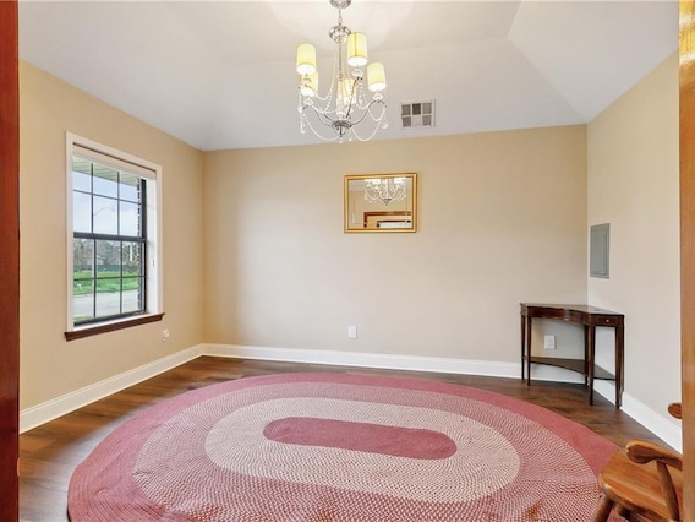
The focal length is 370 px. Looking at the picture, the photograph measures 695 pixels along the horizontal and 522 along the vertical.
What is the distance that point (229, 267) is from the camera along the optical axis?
14.7 ft

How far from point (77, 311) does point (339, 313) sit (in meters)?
2.45

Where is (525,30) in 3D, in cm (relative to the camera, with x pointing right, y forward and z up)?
(133, 278, 172)

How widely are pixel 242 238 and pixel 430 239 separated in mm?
2199

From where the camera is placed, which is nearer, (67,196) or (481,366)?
(67,196)

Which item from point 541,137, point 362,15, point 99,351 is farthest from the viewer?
point 541,137

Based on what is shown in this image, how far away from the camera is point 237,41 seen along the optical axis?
2.97 meters

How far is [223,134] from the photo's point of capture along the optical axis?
420 centimetres

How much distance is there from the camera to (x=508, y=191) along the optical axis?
380 cm

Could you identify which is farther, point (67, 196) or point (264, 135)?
point (264, 135)

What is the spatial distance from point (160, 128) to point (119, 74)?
33.0 inches

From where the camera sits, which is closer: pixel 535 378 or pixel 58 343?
pixel 58 343

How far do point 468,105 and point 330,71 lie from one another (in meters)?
1.34

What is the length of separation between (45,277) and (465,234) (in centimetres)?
368

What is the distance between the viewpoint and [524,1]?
2552mm

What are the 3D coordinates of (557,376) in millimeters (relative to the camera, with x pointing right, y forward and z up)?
(2050, 3643, -1130)

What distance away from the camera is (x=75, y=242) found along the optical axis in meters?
3.00

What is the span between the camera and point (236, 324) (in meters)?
4.47

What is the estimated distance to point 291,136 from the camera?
413cm

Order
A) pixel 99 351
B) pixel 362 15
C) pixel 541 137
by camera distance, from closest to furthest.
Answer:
pixel 362 15, pixel 99 351, pixel 541 137

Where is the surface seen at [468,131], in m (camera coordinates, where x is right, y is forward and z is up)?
(1.25, 3.85, 1.34)

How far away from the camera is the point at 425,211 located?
156 inches

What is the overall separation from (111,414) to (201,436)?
94 cm
